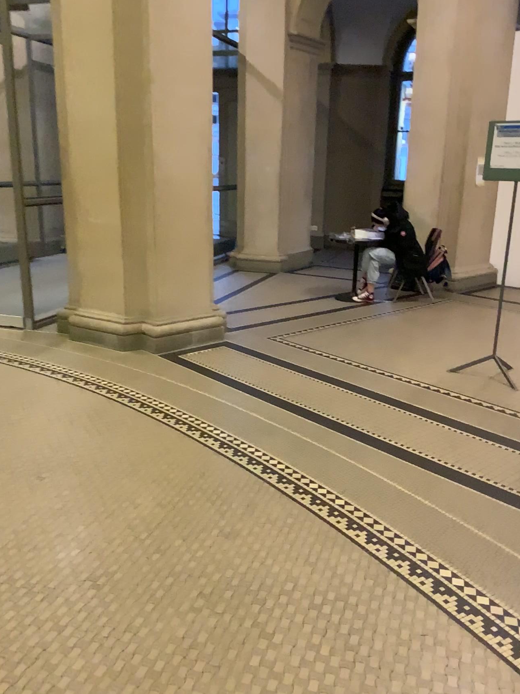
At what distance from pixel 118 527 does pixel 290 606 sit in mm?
858

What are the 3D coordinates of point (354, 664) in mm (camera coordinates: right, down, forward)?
(297, 991, 2029)

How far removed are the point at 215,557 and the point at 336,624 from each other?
0.57 metres

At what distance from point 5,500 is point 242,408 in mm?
1593

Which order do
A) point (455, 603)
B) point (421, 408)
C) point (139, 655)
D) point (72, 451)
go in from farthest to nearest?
point (421, 408), point (72, 451), point (455, 603), point (139, 655)

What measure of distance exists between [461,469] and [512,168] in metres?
2.30

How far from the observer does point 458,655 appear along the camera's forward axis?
208 cm

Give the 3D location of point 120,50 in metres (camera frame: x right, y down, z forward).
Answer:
(-1.04, -2.22, 4.79)

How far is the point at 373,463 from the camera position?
3384 mm

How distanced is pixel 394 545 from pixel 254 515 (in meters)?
0.62

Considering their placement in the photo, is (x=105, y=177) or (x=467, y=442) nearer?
(x=467, y=442)

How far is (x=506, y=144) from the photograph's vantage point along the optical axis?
445 cm

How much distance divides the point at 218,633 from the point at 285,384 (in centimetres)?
252

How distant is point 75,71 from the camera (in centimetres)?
492

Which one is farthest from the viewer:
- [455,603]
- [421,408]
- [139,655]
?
[421,408]

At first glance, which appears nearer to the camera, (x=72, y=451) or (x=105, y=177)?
(x=72, y=451)

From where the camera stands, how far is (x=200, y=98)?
4.96 m

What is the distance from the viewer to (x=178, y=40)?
481 centimetres

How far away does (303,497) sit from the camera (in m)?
3.03

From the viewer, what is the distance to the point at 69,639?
2.10 meters

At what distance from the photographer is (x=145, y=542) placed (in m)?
2.64

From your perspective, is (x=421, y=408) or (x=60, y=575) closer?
(x=60, y=575)

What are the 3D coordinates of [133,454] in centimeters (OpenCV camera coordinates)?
(-67, 57, 343)
